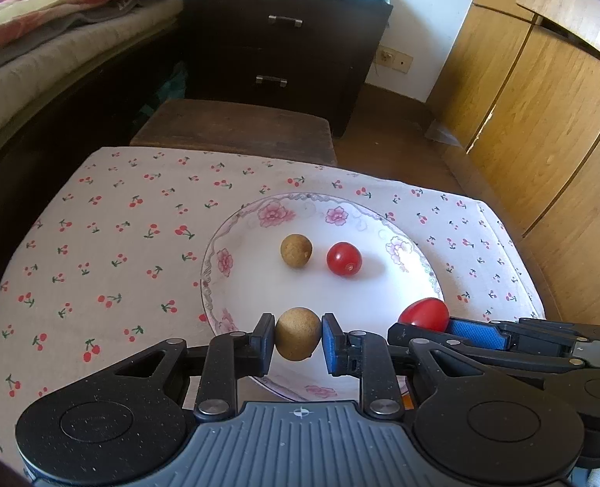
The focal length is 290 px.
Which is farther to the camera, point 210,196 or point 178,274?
point 210,196

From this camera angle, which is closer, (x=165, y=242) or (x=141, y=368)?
(x=141, y=368)

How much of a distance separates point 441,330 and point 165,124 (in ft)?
1.339

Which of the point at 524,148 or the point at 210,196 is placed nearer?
the point at 210,196

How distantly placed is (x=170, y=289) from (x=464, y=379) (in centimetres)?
20.0

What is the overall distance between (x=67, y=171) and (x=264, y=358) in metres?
0.394

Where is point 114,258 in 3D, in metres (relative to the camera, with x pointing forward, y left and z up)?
(0.206, 0.154, -0.011)

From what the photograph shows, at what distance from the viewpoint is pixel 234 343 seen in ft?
0.338

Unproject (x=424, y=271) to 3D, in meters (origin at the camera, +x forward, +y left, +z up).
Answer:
(0.235, -0.108, -0.024)

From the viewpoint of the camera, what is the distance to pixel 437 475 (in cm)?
3.5

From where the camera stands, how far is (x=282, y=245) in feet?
0.751

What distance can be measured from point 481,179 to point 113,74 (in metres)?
1.077

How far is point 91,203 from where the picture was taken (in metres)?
0.236

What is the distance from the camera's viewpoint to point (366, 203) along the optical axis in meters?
0.331

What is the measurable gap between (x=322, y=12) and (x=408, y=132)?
0.722m

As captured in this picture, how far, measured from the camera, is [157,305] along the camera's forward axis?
7.56 inches

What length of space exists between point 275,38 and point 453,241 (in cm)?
72.8

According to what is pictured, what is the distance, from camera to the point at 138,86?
0.474 meters

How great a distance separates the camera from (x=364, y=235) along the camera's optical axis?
10.54 inches

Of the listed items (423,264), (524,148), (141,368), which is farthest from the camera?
(524,148)

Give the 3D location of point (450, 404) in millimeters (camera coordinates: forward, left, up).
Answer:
(54, -35, -37)

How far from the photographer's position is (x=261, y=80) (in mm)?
776

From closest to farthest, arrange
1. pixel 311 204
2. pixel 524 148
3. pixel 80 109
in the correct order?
pixel 311 204
pixel 80 109
pixel 524 148
